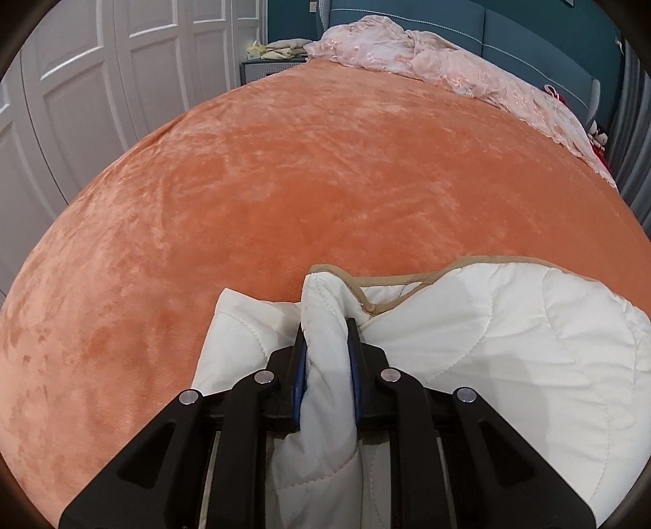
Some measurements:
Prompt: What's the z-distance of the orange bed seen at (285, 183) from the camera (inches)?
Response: 8.1 inches

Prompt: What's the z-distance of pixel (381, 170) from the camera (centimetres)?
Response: 23.4 centimetres

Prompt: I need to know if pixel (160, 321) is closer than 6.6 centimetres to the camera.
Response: no

